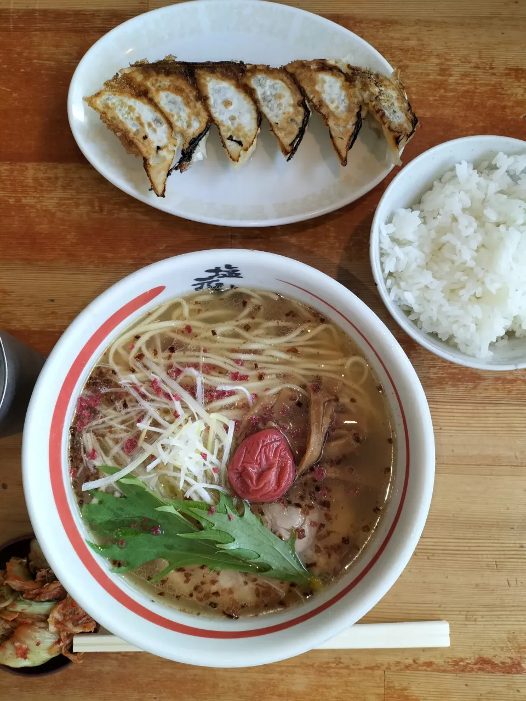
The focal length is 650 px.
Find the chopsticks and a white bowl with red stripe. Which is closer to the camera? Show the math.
Chopsticks: at (337, 643), depth ~ 36.7 cm
White bowl with red stripe: at (135, 602), depth ~ 32.5 cm
Comparison: 32.5 < 36.7
Closer to the camera: white bowl with red stripe
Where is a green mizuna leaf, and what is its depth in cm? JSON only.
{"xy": [182, 538], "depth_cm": 32.9}
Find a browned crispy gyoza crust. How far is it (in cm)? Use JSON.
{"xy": [137, 129], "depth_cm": 37.2}
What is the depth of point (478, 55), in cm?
40.5
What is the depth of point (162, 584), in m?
0.344
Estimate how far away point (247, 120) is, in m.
0.383
